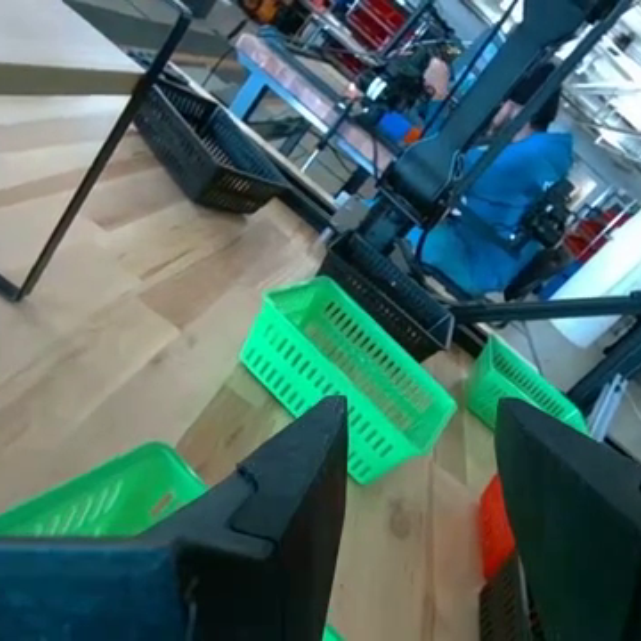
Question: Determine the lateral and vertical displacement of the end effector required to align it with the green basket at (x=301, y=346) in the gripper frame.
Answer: 6.4 cm to the left / 9.0 cm down

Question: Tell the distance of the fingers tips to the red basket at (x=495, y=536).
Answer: about 36.5 cm

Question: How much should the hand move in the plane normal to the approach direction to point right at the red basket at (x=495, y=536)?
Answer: 7.7 cm to the right / 24.5 cm down

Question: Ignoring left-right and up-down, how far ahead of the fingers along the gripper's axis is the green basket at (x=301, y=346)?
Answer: about 26.4 cm

